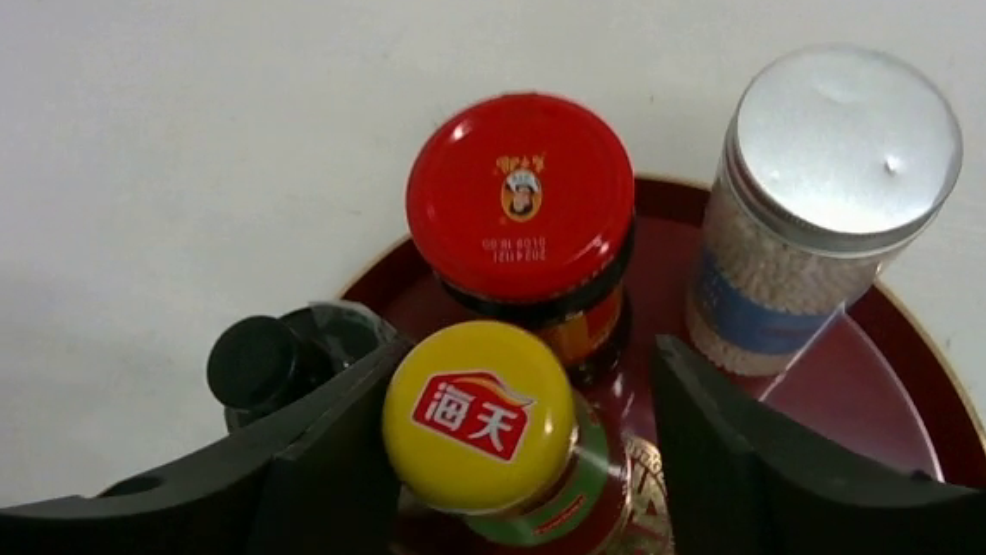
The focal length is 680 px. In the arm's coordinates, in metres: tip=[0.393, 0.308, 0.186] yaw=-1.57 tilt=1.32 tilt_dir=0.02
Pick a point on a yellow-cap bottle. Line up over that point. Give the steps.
Yellow-cap bottle: at (480, 417)
Where the gripper would land: (531, 354)
Error right in the picture: about -0.005 m
Error up in the picture: about -0.021 m
Picture right, in the arm's axes = (cos(yaw), sin(yaw)) = (cos(-1.57), sin(-1.57)) = (0.001, -1.000)
Picture up, in the arm's axes = (-sin(yaw), cos(yaw)) = (1.000, 0.001)
Move = error right * picture right + error up * picture up = -0.005 * (0.001, -1.000) + (-0.021) * (1.000, 0.001) = (-0.021, 0.005) m
Goal = tip + move = (0.393, 0.308) + (-0.021, 0.005) = (0.372, 0.313) m
Length of the move = sqrt((-0.021)^2 + 0.005^2) = 0.022 m
Lined up before the move (within 0.02 m)? 0.022 >= 0.02, so no
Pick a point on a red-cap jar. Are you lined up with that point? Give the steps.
Red-cap jar: at (521, 200)
Where the gripper would land: (531, 354)
Error right in the picture: about -0.006 m
Error up in the picture: about 0.052 m
Picture right, in the arm's axes = (cos(yaw), sin(yaw)) = (cos(-1.57), sin(-1.57)) = (0.001, -1.000)
Picture up, in the arm's axes = (-sin(yaw), cos(yaw)) = (1.000, 0.001)
Move = error right * picture right + error up * picture up = -0.006 * (0.001, -1.000) + 0.052 * (1.000, 0.001) = (0.052, 0.006) m
Goal = tip + move = (0.393, 0.308) + (0.052, 0.006) = (0.445, 0.314) m
Length of the move = sqrt(0.052^2 + 0.006^2) = 0.052 m
Lined up (within 0.02 m)? 0.052 >= 0.02, so no
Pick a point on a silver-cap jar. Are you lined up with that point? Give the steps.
Silver-cap jar: at (843, 155)
Where the gripper would land: (531, 354)
Error right in the picture: about 0.078 m
Error up in the picture: about 0.051 m
Picture right, in the arm's axes = (cos(yaw), sin(yaw)) = (cos(-1.57), sin(-1.57)) = (0.001, -1.000)
Picture up, in the arm's axes = (-sin(yaw), cos(yaw)) = (1.000, 0.001)
Move = error right * picture right + error up * picture up = 0.078 * (0.001, -1.000) + 0.051 * (1.000, 0.001) = (0.051, -0.078) m
Goal = tip + move = (0.393, 0.308) + (0.051, -0.078) = (0.444, 0.230) m
Length of the move = sqrt(0.051^2 + (-0.078)^2) = 0.093 m
Lined up (within 0.02 m)? 0.093 >= 0.02, so no
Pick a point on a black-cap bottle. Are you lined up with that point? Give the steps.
Black-cap bottle: at (261, 361)
Where the gripper would land: (531, 354)
Error right in the picture: about -0.071 m
Error up in the picture: about 0.005 m
Picture right, in the arm's axes = (cos(yaw), sin(yaw)) = (cos(-1.57), sin(-1.57)) = (0.001, -1.000)
Picture up, in the arm's axes = (-sin(yaw), cos(yaw)) = (1.000, 0.001)
Move = error right * picture right + error up * picture up = -0.071 * (0.001, -1.000) + 0.005 * (1.000, 0.001) = (0.005, 0.071) m
Goal = tip + move = (0.393, 0.308) + (0.005, 0.071) = (0.398, 0.379) m
Length of the move = sqrt(0.005^2 + 0.071^2) = 0.071 m
Lined up (within 0.02 m)? 0.071 >= 0.02, so no
